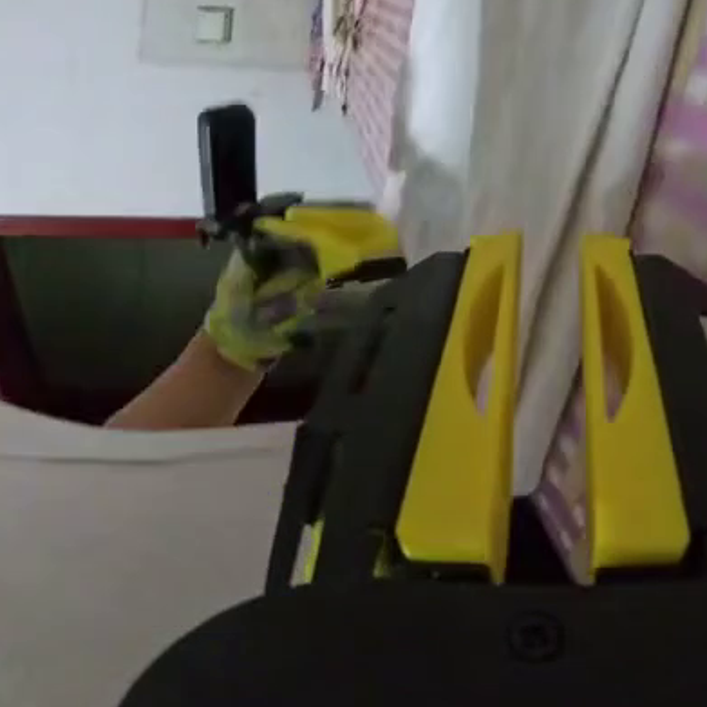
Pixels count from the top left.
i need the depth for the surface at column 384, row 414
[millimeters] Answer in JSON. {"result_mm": 83}
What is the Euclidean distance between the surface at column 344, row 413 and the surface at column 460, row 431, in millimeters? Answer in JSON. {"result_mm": 19}
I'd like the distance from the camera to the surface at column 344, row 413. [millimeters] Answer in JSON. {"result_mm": 85}
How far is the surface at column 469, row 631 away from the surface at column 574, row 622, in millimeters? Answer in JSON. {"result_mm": 11}
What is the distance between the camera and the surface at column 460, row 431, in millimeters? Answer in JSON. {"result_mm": 77}
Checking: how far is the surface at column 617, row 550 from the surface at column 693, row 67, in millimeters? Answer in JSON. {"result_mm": 159}
